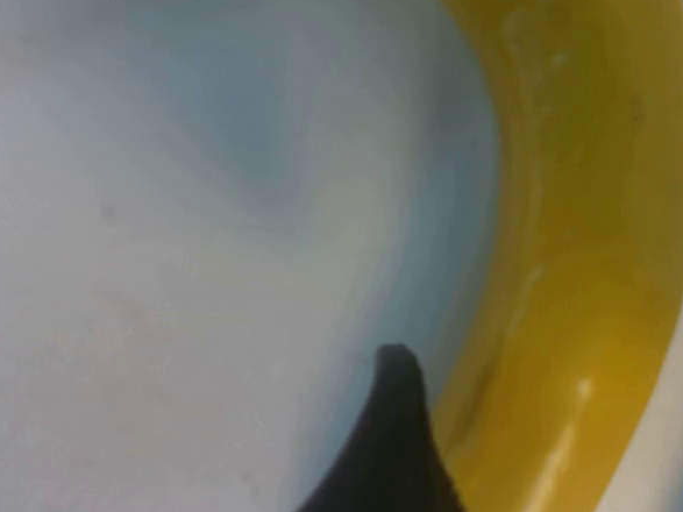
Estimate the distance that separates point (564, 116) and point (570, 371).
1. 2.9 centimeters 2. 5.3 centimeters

2

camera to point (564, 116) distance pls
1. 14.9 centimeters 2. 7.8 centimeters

1

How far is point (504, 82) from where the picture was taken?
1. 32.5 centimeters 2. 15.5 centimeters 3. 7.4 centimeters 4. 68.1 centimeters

2

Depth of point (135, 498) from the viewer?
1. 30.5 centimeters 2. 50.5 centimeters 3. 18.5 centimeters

3

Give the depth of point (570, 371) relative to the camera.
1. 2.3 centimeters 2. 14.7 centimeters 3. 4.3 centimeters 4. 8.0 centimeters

2

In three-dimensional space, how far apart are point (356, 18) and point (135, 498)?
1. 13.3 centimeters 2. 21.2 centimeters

1

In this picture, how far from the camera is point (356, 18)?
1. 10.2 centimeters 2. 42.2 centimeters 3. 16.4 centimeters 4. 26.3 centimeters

3

